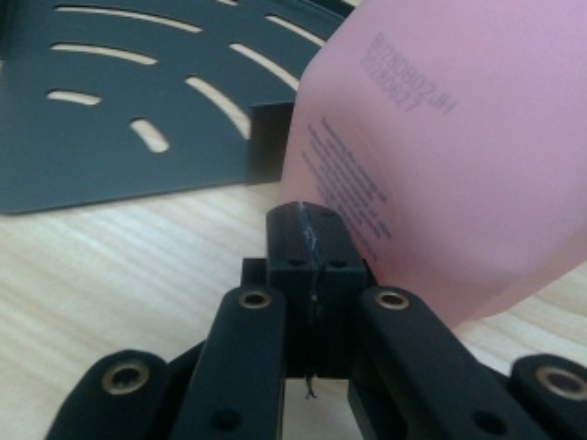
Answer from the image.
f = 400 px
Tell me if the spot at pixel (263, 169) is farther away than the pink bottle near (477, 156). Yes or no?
Yes.

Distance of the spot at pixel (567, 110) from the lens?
7.8 cm.

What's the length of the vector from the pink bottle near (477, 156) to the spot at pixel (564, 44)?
2.4 cm.

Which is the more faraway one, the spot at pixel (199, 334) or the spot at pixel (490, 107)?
The spot at pixel (199, 334).

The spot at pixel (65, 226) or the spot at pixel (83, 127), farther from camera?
The spot at pixel (83, 127).

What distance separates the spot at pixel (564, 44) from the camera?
7.7 cm.

